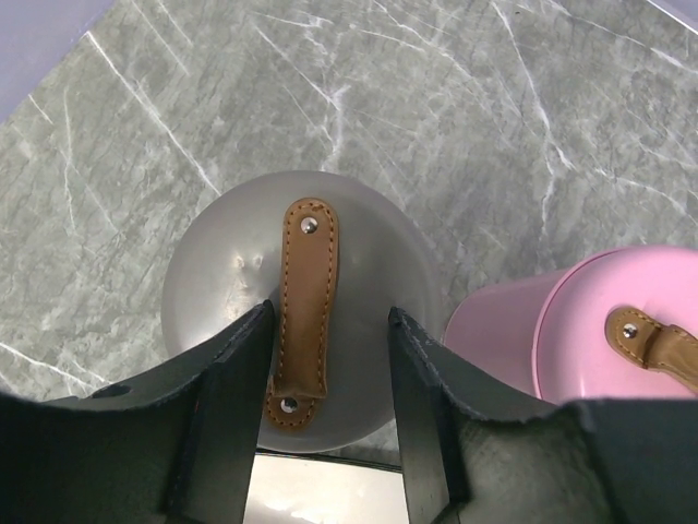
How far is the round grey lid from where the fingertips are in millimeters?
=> Roughly 41 mm.
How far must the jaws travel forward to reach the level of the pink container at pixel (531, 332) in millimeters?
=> Roughly 18 mm.
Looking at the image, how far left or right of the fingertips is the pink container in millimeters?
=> Right 88 mm.
